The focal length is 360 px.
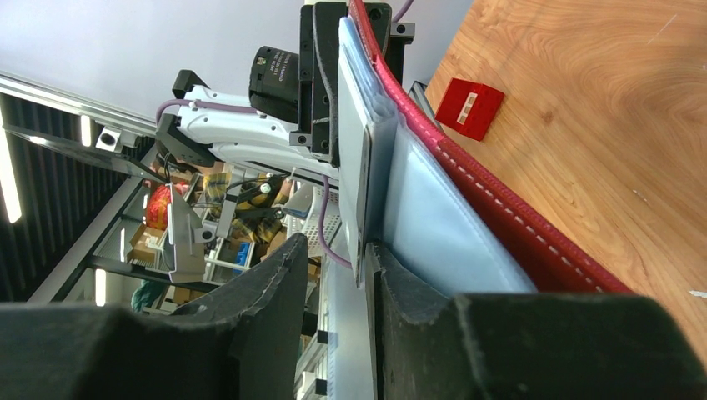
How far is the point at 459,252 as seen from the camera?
83 millimetres

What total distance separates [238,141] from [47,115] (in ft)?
11.86

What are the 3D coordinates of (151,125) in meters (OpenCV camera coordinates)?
(-0.435, -0.159, 0.779)

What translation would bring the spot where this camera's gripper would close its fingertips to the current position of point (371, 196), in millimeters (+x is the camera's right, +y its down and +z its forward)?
(13, -19, -29)

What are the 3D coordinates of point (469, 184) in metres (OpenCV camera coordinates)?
(0.030, -0.003, 0.090)

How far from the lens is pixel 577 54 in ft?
1.11

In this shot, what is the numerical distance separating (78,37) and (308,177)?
51.6 cm

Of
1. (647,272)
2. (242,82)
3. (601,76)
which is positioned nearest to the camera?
(647,272)

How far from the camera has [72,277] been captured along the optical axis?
3832mm

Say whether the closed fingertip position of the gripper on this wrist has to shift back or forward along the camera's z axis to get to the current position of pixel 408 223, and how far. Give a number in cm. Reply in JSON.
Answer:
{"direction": "back", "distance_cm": 4.2}

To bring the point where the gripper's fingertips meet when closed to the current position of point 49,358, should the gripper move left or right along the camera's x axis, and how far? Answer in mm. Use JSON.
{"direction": "left", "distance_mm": 20}

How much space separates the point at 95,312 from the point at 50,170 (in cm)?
442.4

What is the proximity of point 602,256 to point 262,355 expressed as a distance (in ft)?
0.89

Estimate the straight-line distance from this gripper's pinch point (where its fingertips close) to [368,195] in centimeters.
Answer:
3.7

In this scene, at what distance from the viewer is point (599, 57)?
311mm

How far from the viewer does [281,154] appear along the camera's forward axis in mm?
492

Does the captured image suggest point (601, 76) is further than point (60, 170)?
No

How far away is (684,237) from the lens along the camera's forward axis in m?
0.21

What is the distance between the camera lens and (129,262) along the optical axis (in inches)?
163.50

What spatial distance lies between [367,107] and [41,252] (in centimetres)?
469.6

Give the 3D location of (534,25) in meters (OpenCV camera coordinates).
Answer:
(0.216, -0.202, 0.416)

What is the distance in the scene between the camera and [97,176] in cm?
405.8

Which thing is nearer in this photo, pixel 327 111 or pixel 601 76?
pixel 327 111

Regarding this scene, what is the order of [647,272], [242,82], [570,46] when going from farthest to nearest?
[242,82]
[570,46]
[647,272]

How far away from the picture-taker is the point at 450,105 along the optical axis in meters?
0.49

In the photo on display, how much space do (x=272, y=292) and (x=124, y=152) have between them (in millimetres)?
862

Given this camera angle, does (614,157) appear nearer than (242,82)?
Yes
